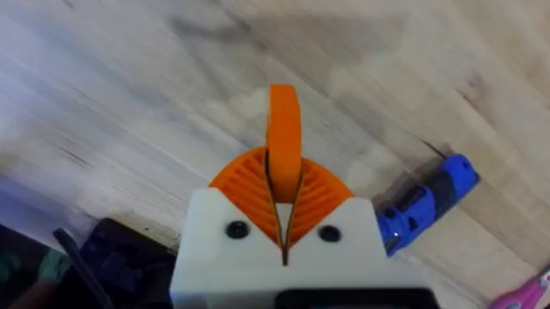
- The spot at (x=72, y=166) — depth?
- 32.0 cm
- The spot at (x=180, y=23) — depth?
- 28.1 cm
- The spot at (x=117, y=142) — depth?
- 31.6 cm
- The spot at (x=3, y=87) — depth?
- 28.5 cm
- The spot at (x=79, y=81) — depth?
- 29.1 cm
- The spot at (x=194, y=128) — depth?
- 32.0 cm
